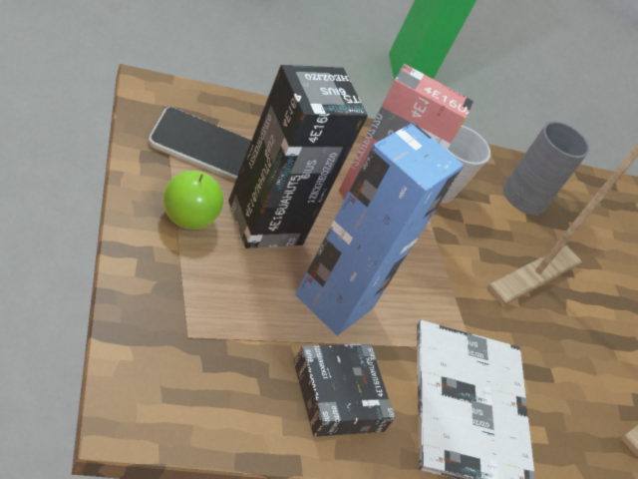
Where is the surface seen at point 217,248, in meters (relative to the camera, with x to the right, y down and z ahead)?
(-0.110, 0.010, 0.978)

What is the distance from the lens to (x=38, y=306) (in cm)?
188.6

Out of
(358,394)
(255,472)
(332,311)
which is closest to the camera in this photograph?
(255,472)

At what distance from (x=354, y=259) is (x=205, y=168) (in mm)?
253

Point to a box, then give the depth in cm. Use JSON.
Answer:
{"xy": [343, 389], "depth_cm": 87.7}

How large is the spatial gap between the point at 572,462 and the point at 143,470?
454mm

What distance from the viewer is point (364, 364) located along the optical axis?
2.973 feet

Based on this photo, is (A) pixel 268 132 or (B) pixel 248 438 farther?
(A) pixel 268 132

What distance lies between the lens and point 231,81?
8.494 ft

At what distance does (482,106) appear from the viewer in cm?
294.2

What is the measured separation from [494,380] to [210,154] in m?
0.416

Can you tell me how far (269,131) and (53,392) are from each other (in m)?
1.058

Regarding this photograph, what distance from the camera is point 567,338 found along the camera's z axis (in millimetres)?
1073

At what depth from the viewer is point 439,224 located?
1130mm

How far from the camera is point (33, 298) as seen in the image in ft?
6.217

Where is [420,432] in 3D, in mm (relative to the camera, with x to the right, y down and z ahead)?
(102, 194, 904)

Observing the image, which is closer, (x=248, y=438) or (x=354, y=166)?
(x=248, y=438)

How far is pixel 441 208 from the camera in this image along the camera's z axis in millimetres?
1152
